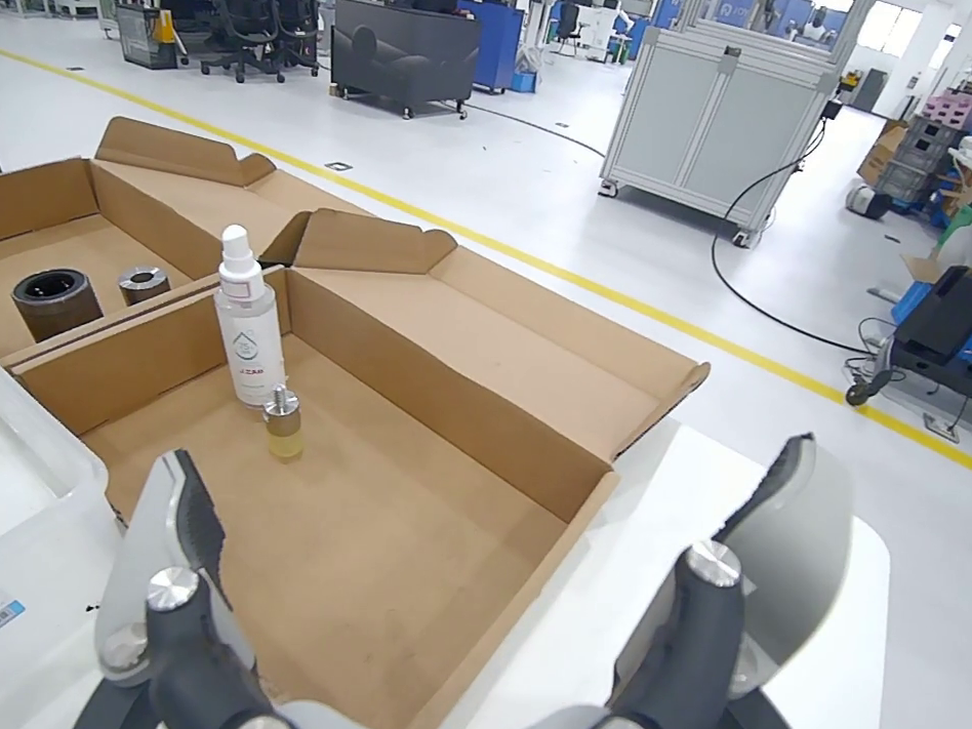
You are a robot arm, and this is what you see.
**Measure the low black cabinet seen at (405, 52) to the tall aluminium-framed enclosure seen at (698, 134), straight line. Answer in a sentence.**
The distance of the low black cabinet seen at (405, 52) from the tall aluminium-framed enclosure seen at (698, 134) is about 1.949 metres.

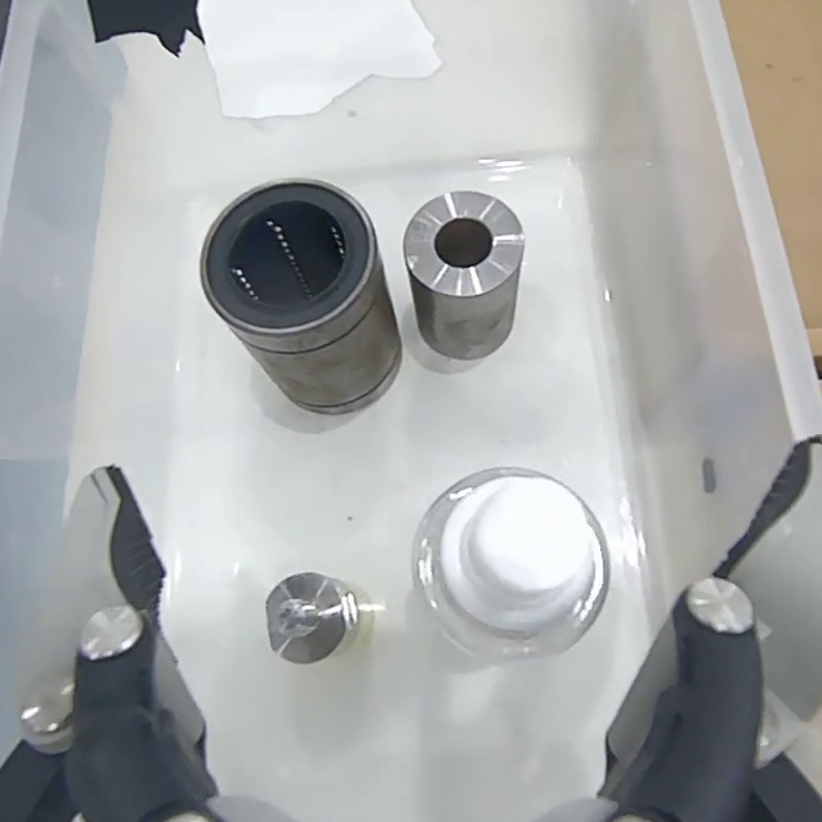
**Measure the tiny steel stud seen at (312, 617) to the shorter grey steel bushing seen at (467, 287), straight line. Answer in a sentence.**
The distance of the tiny steel stud seen at (312, 617) from the shorter grey steel bushing seen at (467, 287) is about 0.106 metres.

